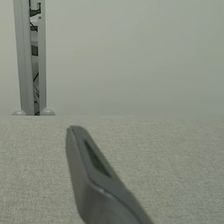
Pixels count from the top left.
pixel (160, 67) depth value = 73.7 cm.
pixel (124, 113) camera distance = 77.5 cm.
pixel (133, 137) distance to camera = 42.6 cm.
pixel (164, 24) camera distance = 69.4 cm.
depth of pixel (45, 16) = 64.2 cm.
